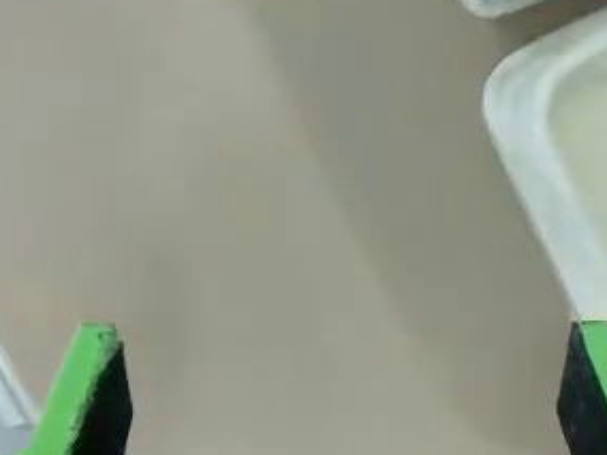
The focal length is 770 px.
- depth of pixel (x=503, y=248): 401 mm
- d(pixel (x=242, y=291), pixel (x=16, y=362)): 154 mm
- camera range to pixel (x=546, y=189): 356 mm
- camera range to pixel (x=16, y=362): 452 mm
- camera depth of pixel (x=586, y=415): 121 mm
- pixel (x=30, y=41) depth: 407 mm
- pixel (x=172, y=216) z-depth: 419 mm
